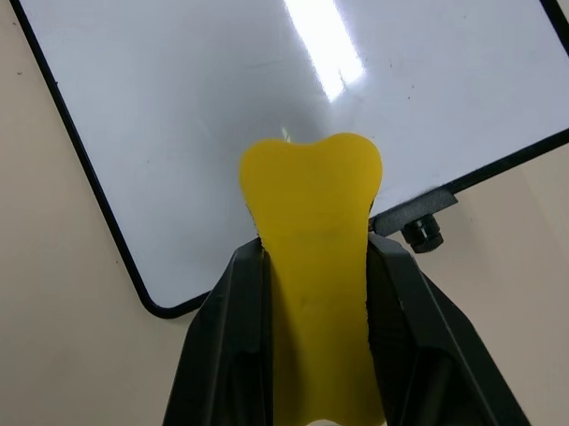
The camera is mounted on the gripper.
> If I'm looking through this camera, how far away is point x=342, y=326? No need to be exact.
About 0.08 meters.
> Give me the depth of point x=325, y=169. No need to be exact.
Somewhere near 0.08 meters.
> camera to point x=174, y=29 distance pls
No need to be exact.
0.15 meters.
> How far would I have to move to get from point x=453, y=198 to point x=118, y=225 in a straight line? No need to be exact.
That's roughly 0.14 meters.
